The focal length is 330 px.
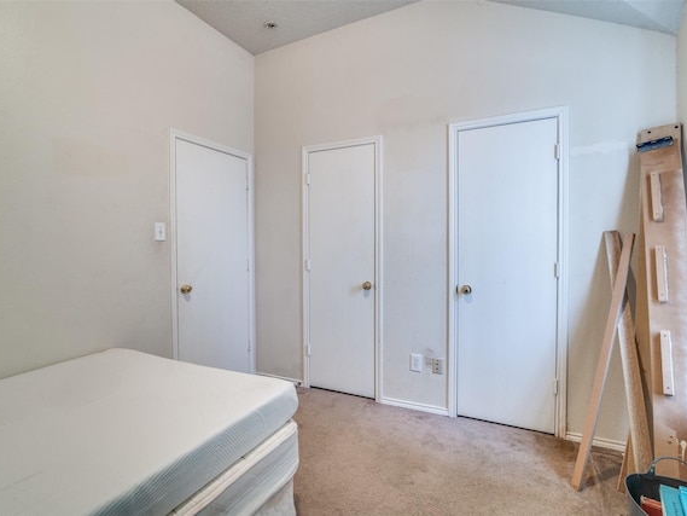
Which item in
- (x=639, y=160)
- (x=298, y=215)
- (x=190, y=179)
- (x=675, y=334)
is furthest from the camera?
(x=298, y=215)

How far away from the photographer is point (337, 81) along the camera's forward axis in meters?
2.78

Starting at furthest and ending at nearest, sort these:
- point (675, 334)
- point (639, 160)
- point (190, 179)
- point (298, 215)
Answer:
point (298, 215) → point (190, 179) → point (639, 160) → point (675, 334)

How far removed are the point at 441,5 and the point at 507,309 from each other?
2194mm

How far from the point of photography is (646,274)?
1.77 metres

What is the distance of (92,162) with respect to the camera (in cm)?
189

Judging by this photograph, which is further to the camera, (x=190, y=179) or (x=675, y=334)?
(x=190, y=179)

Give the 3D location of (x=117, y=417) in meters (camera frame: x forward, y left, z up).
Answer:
(1.19, 0.82, -0.58)

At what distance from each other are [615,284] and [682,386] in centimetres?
55

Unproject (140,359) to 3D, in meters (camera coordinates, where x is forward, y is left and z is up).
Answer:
(1.77, 1.10, -0.55)

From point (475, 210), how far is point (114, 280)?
240 cm

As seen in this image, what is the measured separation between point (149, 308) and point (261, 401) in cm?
135

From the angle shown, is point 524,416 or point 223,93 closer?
point 524,416

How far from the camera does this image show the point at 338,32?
276 cm

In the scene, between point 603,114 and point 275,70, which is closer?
point 603,114

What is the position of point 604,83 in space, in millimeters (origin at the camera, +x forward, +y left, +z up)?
(2027, -1536, 1026)

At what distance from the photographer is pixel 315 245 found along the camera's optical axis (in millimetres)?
2895

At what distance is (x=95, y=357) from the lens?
5.93 ft

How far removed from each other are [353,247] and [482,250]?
973 millimetres

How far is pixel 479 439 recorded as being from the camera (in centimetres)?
215

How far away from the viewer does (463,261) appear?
94.1 inches

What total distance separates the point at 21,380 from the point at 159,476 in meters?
1.14

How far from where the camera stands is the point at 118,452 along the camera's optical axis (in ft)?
3.26
